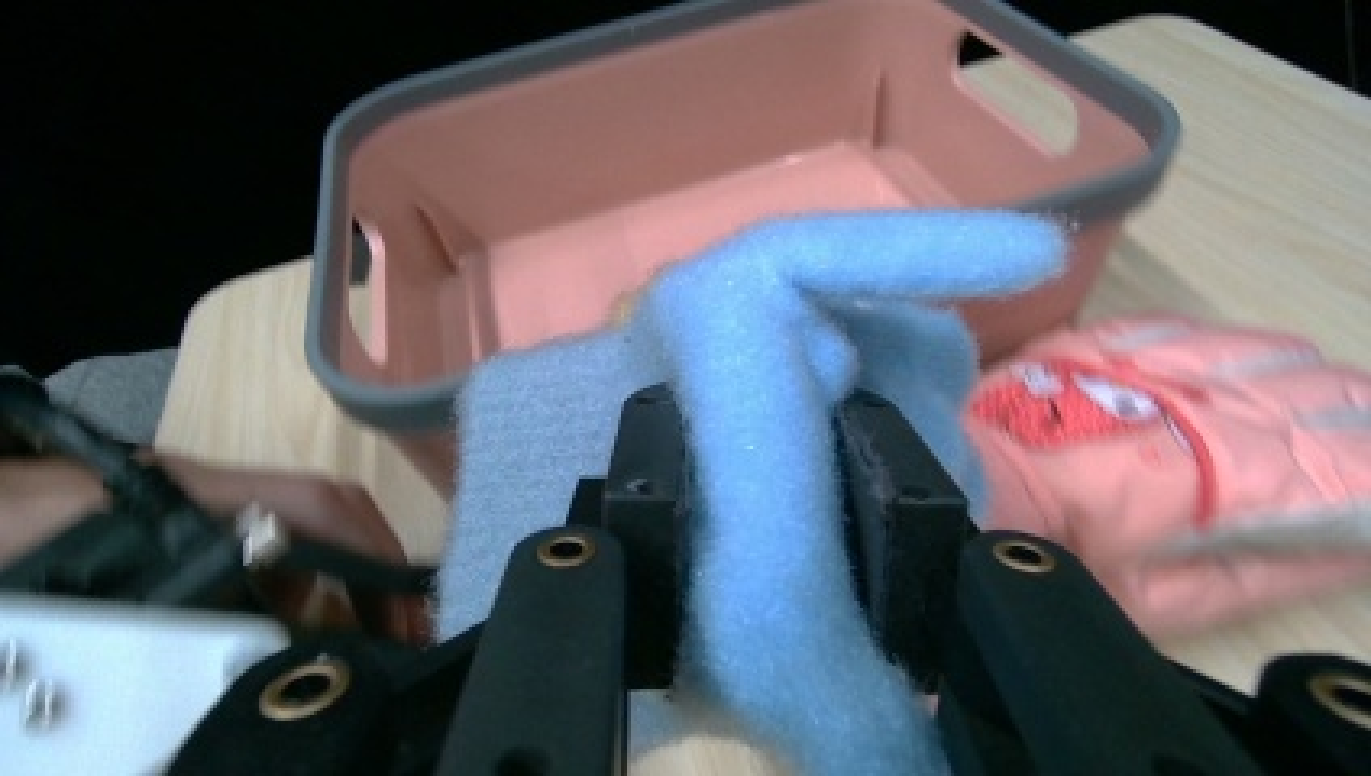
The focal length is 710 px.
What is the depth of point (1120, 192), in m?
0.206
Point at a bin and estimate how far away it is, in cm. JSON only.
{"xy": [373, 389], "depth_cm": 19.5}
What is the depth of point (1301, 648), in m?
0.192
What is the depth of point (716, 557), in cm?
7.9
